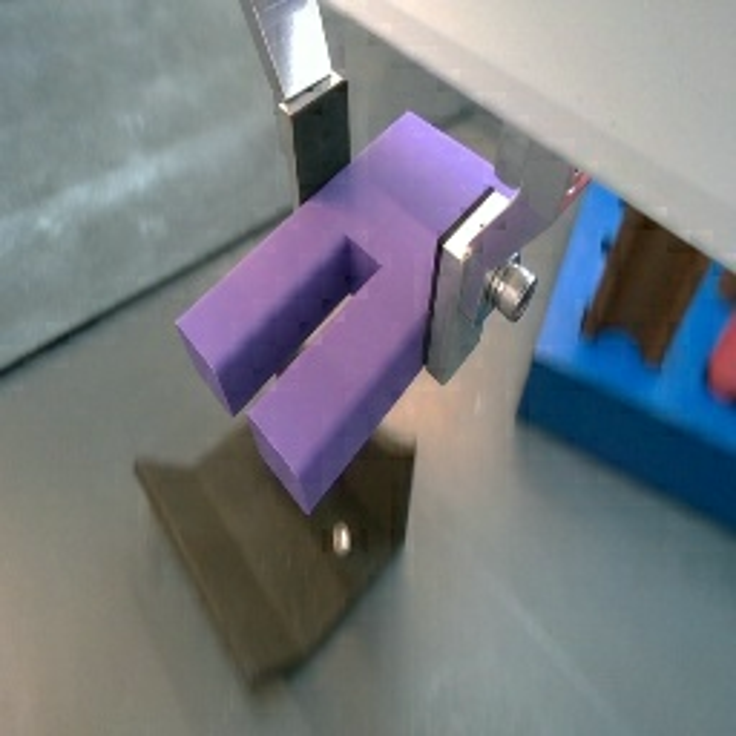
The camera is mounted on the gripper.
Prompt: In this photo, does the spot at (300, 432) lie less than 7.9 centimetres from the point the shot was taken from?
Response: no

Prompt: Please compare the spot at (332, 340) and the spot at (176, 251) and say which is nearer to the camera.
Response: The spot at (332, 340) is nearer the lens.

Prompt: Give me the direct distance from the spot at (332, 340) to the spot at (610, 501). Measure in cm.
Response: Around 24.1 centimetres, point to point.

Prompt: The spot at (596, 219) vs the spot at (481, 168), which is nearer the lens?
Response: The spot at (481, 168) is nearer.

